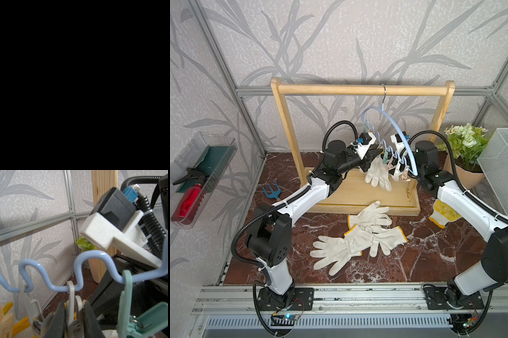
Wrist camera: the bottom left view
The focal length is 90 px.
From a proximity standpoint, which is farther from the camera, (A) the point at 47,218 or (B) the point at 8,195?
(A) the point at 47,218

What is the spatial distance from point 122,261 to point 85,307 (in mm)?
88

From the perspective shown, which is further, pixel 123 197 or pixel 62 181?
pixel 62 181

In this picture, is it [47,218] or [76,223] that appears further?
[76,223]

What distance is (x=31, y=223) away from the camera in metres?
0.366

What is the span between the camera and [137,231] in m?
0.111

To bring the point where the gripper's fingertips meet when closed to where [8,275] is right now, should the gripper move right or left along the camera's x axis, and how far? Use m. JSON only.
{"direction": "left", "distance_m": 0.288}

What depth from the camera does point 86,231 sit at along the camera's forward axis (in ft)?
0.276

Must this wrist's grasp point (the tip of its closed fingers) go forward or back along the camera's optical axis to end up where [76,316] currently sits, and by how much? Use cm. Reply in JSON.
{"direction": "back", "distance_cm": 2.1}

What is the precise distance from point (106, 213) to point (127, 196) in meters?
0.032

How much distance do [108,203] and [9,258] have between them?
0.407 metres

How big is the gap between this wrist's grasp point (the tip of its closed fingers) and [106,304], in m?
0.037

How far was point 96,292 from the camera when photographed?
12.8cm

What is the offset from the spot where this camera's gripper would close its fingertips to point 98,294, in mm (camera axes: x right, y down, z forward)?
(28, -2, 28)

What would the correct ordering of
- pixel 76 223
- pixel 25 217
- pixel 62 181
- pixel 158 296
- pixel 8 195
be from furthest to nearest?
pixel 76 223, pixel 62 181, pixel 25 217, pixel 8 195, pixel 158 296

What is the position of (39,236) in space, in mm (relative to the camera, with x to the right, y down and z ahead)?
(-226, -82, 452)

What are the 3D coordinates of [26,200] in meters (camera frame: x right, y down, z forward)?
(-0.248, -0.213, 0.378)

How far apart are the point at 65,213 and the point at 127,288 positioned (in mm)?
577

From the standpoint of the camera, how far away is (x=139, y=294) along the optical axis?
0.332 feet

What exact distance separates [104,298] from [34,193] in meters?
0.493

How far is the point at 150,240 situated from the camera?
115mm

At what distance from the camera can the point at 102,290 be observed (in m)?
0.123

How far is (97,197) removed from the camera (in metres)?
0.202

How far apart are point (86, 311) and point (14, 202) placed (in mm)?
443

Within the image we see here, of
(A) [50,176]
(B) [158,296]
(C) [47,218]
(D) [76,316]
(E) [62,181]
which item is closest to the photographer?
(D) [76,316]

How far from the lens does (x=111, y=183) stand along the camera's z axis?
0.182m

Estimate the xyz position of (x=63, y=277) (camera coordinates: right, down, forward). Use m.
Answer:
(-0.148, 0.152, 0.646)
